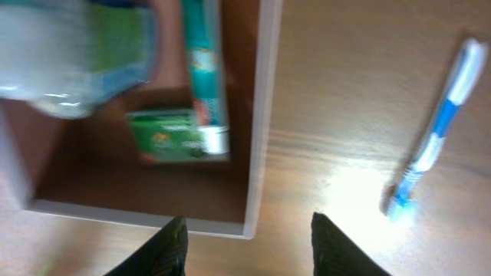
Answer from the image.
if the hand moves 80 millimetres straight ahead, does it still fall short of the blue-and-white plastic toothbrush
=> yes
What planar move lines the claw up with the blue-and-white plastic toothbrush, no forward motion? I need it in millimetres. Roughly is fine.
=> right: 184 and up: 43
